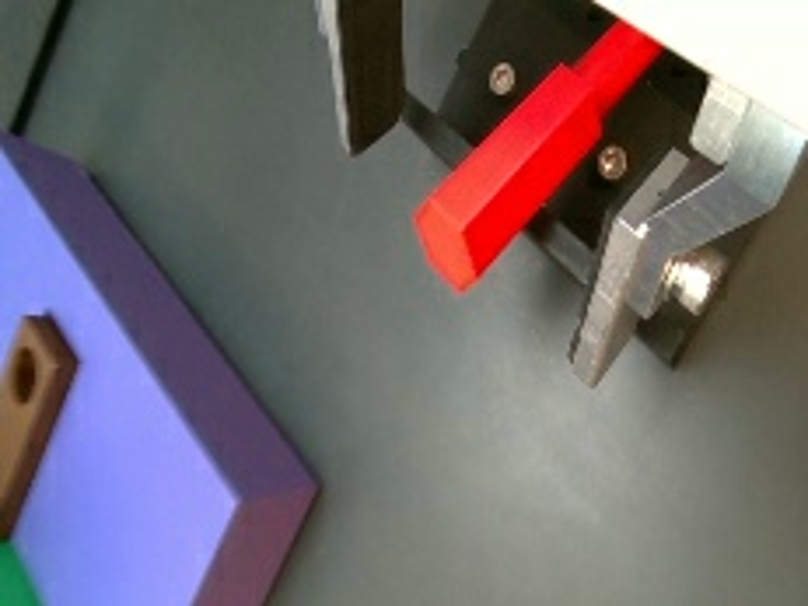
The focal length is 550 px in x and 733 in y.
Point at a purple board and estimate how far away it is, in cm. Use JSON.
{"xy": [162, 513], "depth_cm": 21.2}
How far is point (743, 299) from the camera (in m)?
0.182
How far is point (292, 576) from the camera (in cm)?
24.9
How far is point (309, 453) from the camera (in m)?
0.250
